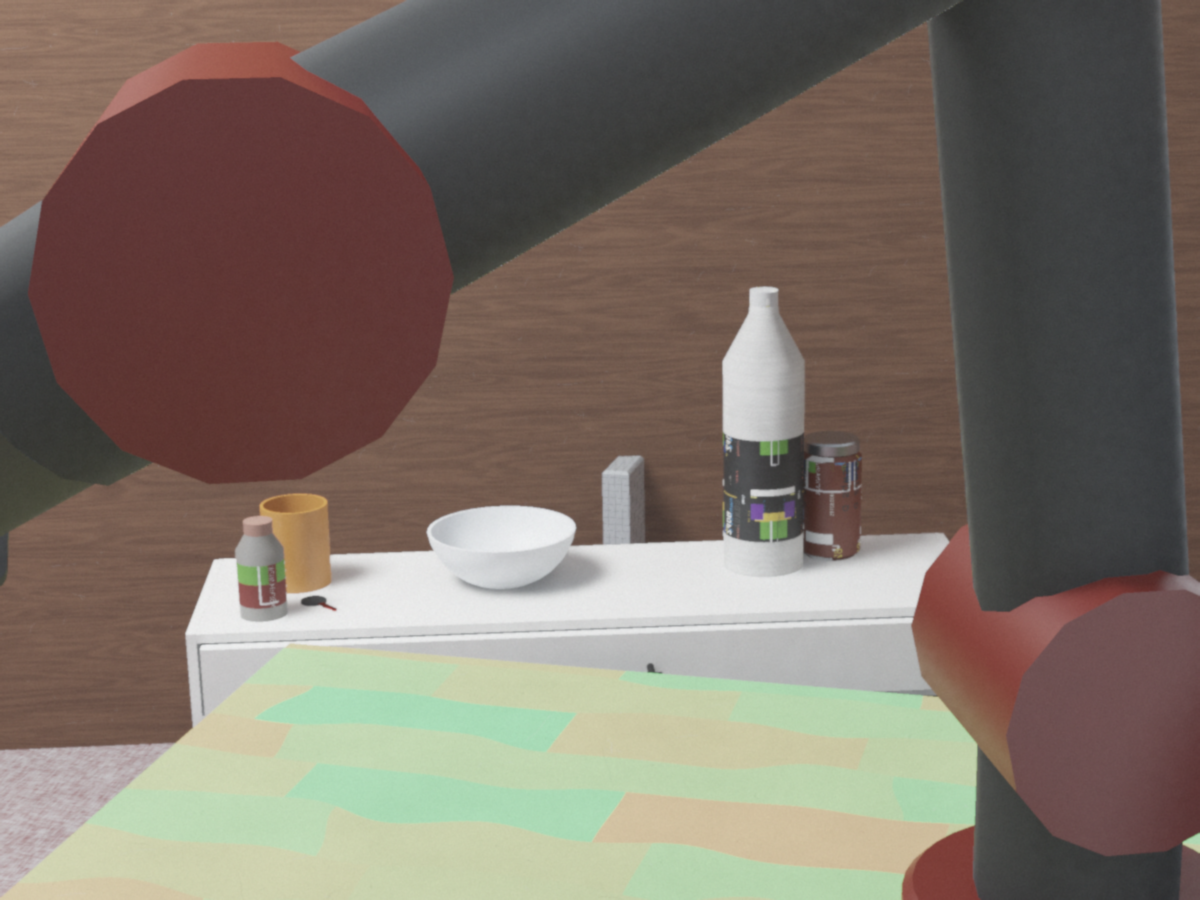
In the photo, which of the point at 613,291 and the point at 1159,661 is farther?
the point at 613,291

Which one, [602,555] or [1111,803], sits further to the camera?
[602,555]

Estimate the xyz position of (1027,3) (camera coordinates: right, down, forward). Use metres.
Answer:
(0.134, -0.140, 0.639)

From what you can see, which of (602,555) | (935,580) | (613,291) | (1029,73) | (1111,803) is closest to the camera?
(1029,73)

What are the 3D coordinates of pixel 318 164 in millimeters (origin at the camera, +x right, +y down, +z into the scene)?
(-65, -66, 473)

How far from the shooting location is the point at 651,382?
287.3 cm

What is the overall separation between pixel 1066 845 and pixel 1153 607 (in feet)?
0.325

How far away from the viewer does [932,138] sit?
280.2 centimetres

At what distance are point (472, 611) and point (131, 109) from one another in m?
1.707

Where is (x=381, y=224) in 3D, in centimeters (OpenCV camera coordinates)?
(-5.1, -5.3, 47.9)

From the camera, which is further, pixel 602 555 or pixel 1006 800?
pixel 602 555

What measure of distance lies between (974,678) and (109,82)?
222.3 cm

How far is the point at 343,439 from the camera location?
491 millimetres

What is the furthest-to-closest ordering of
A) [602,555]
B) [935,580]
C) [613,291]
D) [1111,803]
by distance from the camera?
[613,291], [602,555], [935,580], [1111,803]

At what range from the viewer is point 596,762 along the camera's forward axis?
96.5 centimetres

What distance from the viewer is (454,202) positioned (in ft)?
1.699

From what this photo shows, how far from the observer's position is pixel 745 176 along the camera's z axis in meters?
2.801

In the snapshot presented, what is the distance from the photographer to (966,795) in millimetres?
923

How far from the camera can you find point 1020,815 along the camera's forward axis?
0.730 meters

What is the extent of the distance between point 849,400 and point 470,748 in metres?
1.970

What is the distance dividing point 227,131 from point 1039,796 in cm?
37.6

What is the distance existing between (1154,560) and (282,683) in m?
0.520

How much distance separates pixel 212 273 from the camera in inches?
18.73
